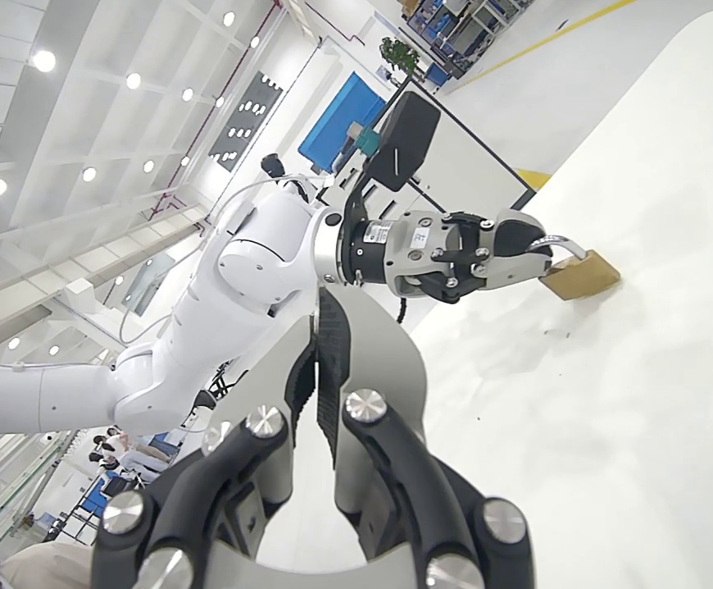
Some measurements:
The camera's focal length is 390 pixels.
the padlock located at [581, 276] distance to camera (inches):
12
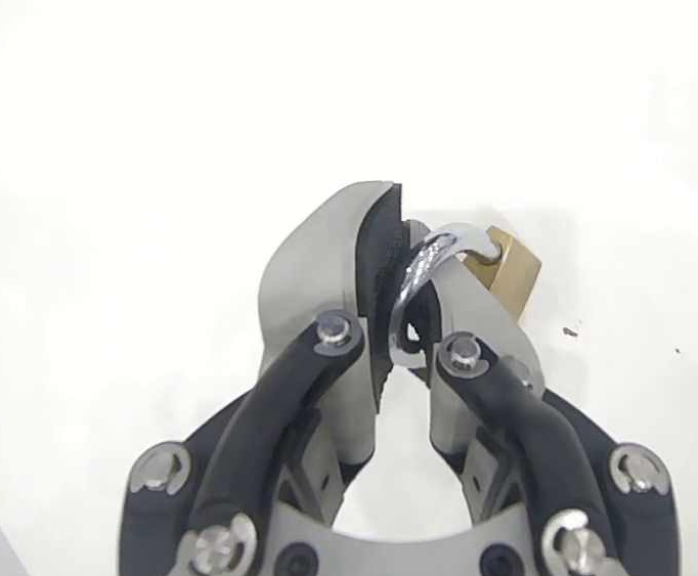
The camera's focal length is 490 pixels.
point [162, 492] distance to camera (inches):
3
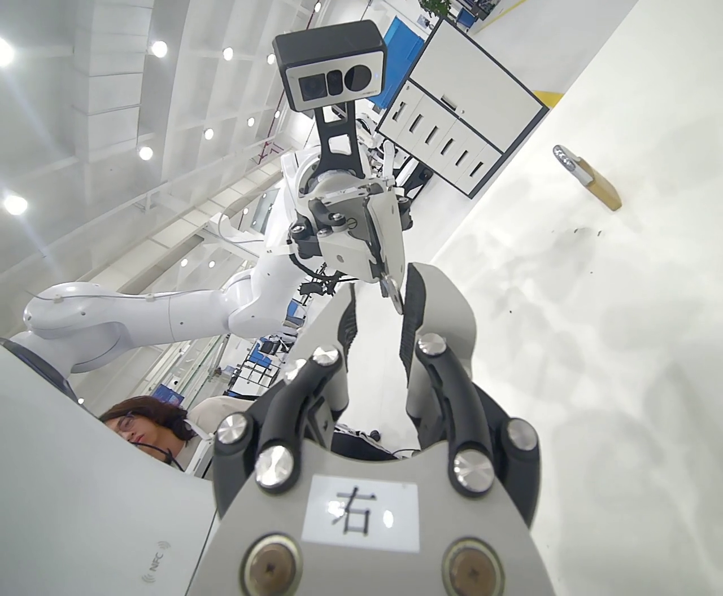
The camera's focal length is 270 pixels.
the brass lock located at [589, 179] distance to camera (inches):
8
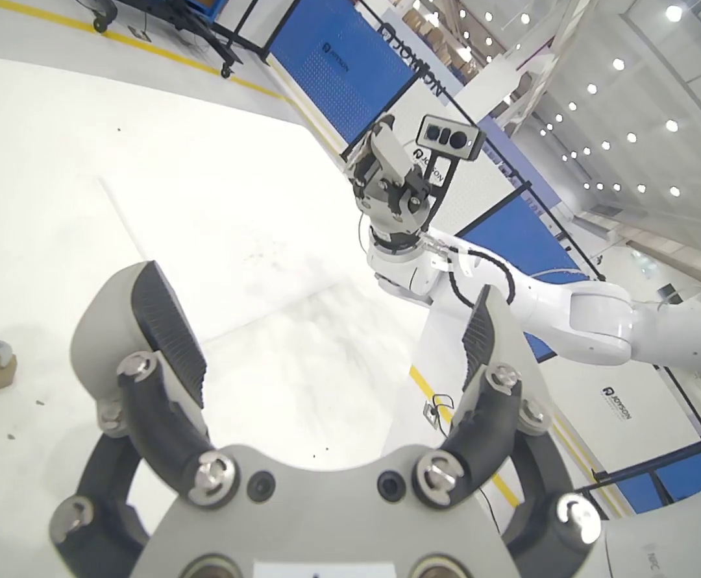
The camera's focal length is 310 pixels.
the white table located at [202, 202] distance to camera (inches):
15
